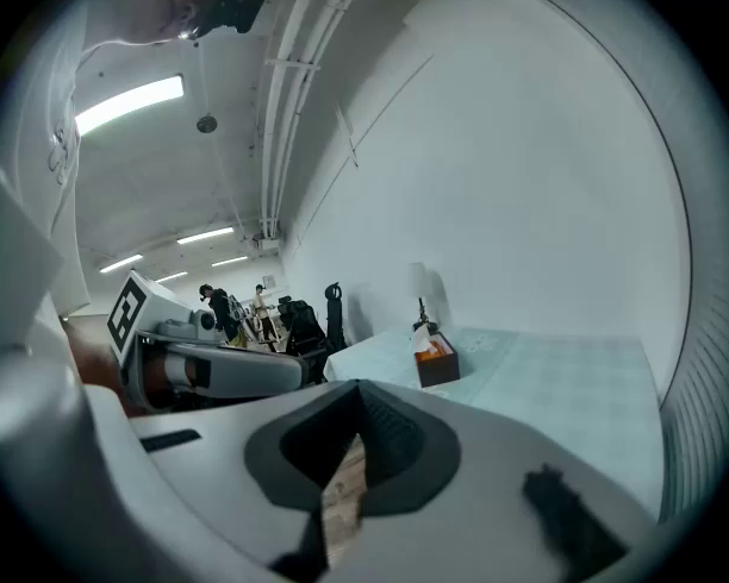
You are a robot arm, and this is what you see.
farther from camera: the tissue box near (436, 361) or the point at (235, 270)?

The point at (235, 270)

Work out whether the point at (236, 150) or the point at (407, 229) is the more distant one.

The point at (236, 150)

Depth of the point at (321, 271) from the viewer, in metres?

2.40m

